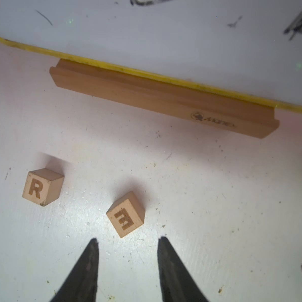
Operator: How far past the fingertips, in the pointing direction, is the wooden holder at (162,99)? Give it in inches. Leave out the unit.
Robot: 3.4
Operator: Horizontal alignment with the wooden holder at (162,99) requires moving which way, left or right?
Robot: right
